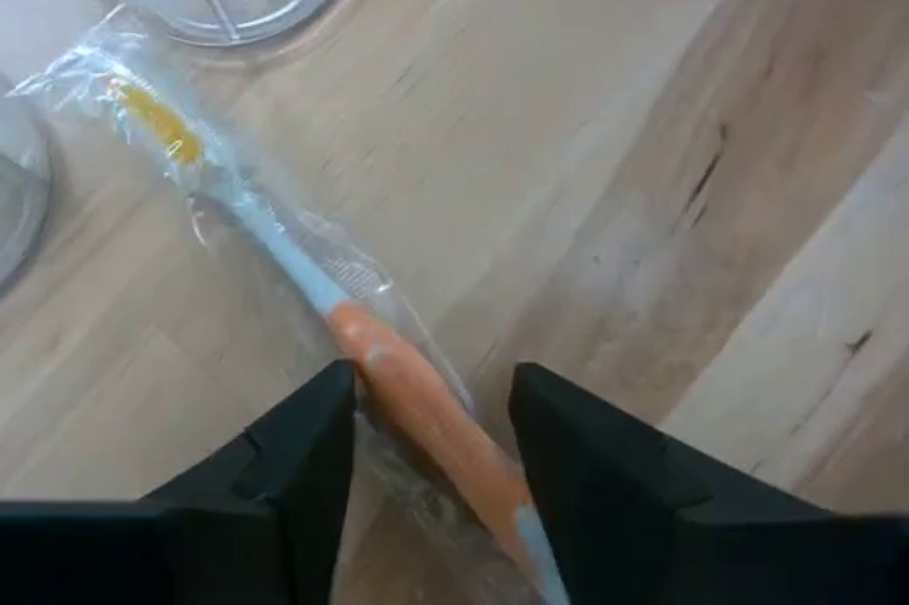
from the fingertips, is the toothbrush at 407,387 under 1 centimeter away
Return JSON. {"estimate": false}
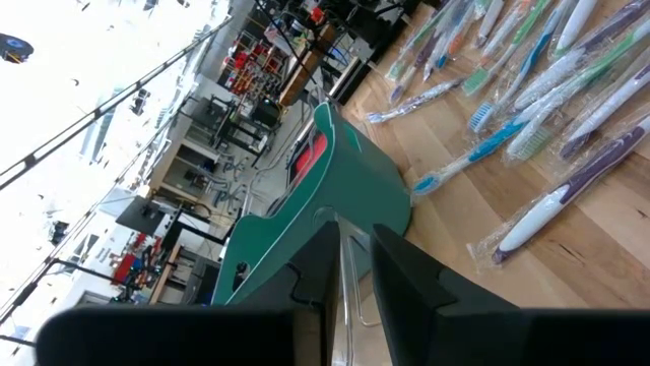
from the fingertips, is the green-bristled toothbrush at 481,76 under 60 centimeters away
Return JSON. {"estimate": true}
